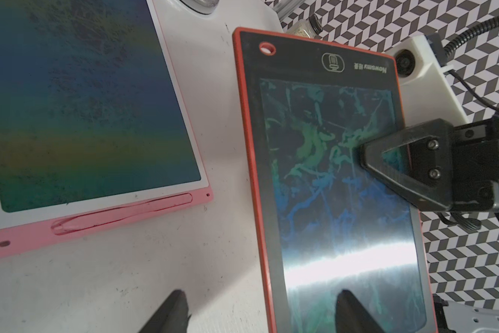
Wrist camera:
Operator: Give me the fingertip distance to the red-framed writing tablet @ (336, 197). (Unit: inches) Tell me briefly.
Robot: 3.9 inches away.
